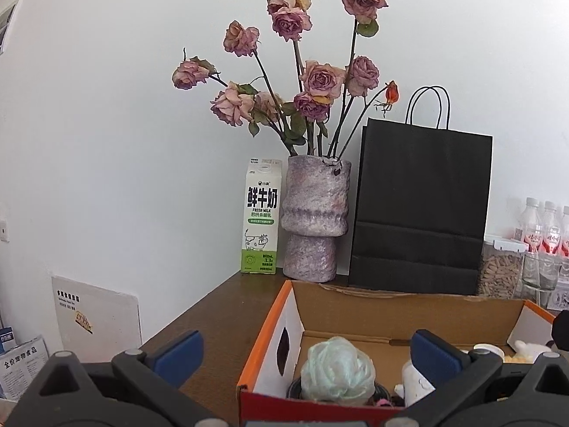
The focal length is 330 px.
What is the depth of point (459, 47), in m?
0.590
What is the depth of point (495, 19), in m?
0.553
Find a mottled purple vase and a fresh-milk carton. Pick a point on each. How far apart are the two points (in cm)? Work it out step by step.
Mottled purple vase: pixel (316, 201), depth: about 59.2 cm
Fresh-milk carton: pixel (263, 180), depth: about 62.8 cm
Offset in the image plane: about 11.5 cm
Depth offset = 62.8 - 59.2 = 3.6 cm
Straight-line distance = sqrt(offset in the image plane^2 + depth offset^2) = sqrt(11.5^2 + 3.6^2) = 12.1 cm
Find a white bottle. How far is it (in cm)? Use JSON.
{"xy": [550, 227], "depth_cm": 60.3}
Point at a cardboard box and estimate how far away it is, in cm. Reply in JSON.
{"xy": [309, 313], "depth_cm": 39.6}
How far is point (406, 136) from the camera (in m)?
0.571
